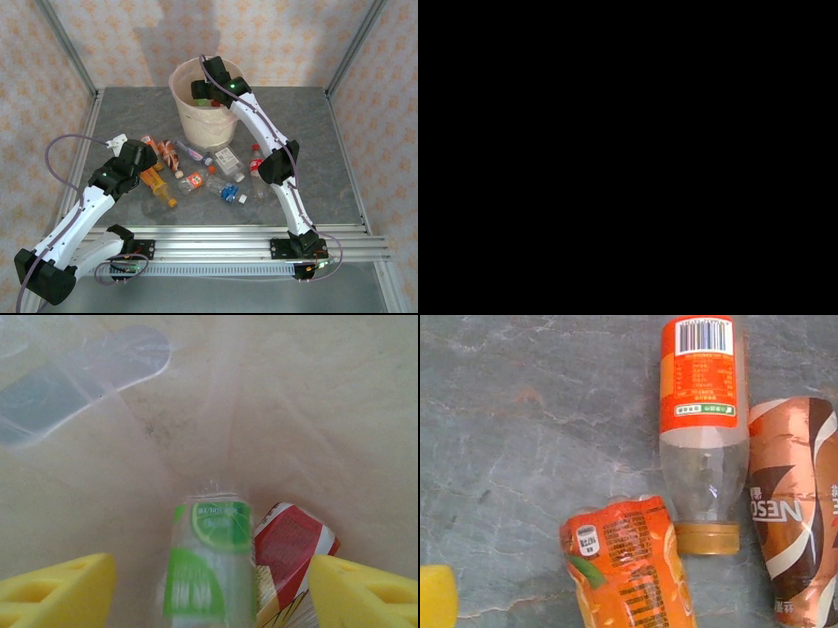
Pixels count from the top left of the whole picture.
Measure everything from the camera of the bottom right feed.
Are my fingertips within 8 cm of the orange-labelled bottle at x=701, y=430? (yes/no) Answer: no
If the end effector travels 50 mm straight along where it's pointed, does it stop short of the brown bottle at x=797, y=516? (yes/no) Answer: yes
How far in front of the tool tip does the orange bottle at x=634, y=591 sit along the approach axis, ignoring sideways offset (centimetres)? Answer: Looking down the gripper's axis, the fingertips are behind the orange bottle at x=634, y=591 by 7.9 cm.
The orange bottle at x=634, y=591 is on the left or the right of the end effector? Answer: To bring the tool in line with the orange bottle at x=634, y=591, nudge it left.
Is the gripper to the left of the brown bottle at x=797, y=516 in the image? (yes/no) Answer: yes
